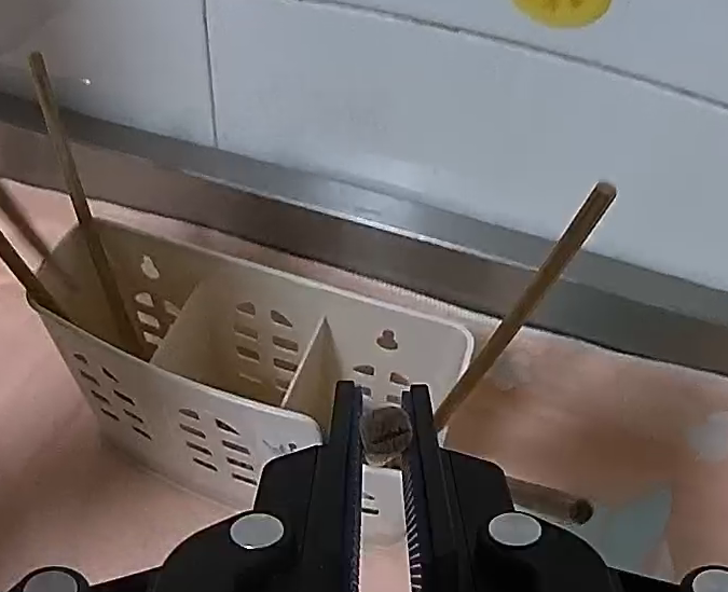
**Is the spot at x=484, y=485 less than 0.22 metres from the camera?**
yep

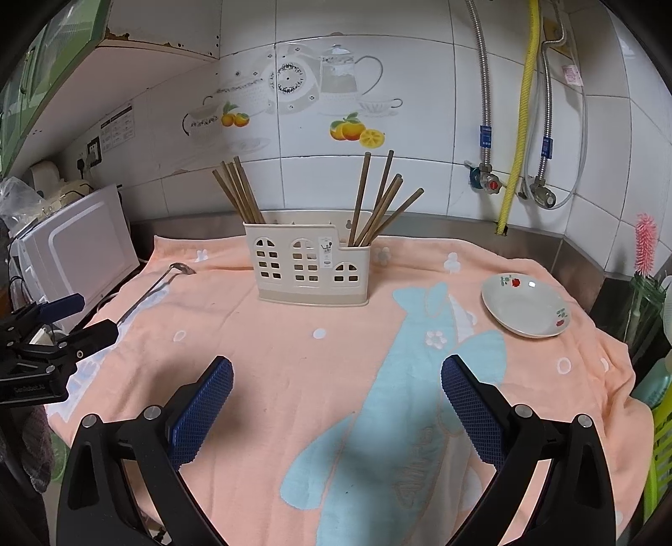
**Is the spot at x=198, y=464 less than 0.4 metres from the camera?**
yep

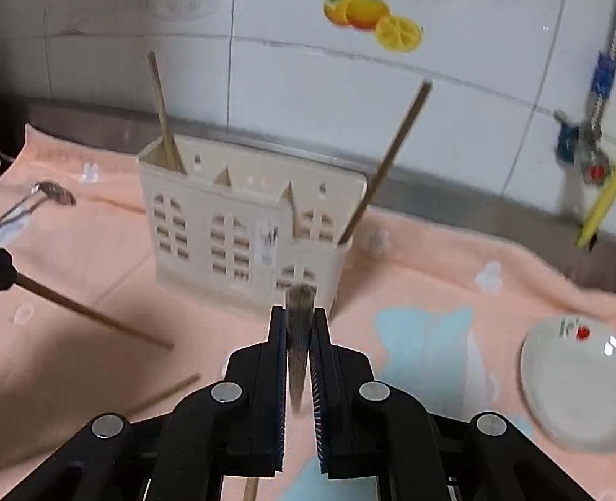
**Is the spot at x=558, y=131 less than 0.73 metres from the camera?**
yep

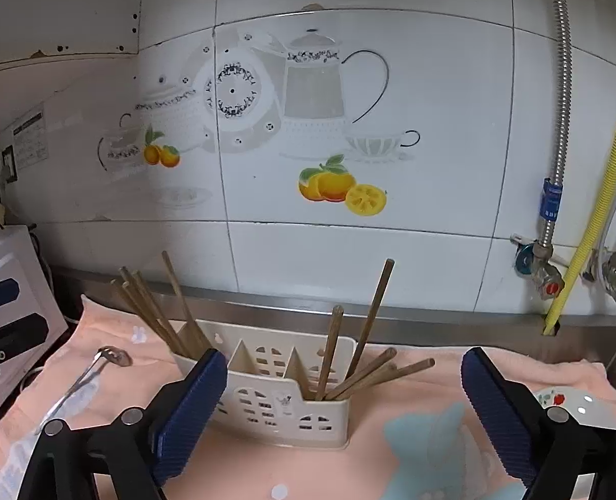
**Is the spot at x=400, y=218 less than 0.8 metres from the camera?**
yep

